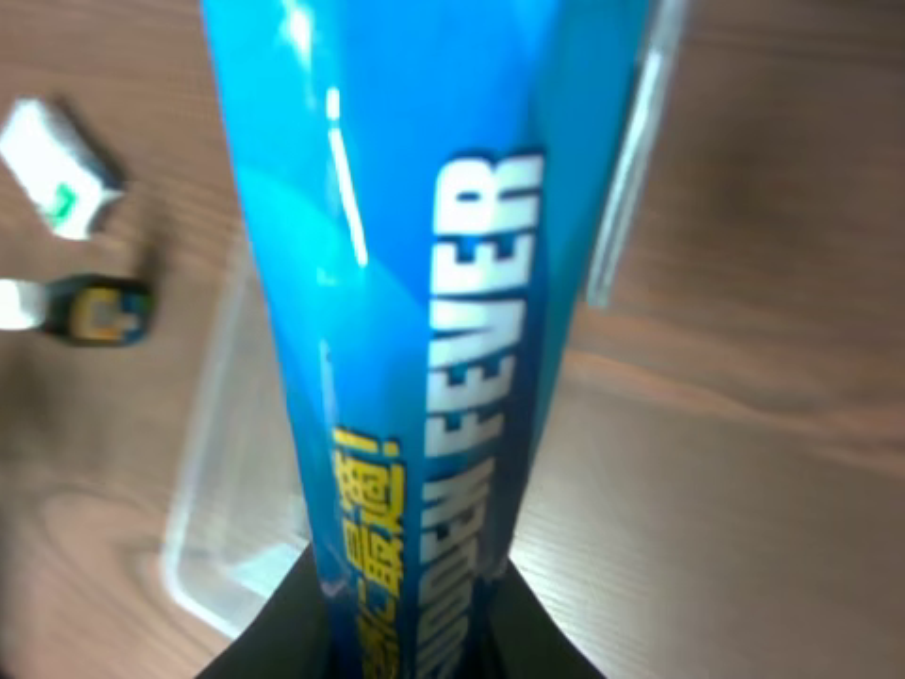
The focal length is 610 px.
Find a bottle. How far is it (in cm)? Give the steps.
Pixel: (91, 308)
Endpoints: (63, 280), (63, 340)
Size in the image = 340 - 280 = 60 px
True size ≈ 4.0 cm
Distance from the camera = focal length × true size / size in the image = 610 × 4.0 / 60 = 40.7 cm
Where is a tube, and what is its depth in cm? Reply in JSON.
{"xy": [427, 114], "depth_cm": 3.9}
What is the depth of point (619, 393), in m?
0.335
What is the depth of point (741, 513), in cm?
31.0
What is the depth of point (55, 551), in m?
0.500
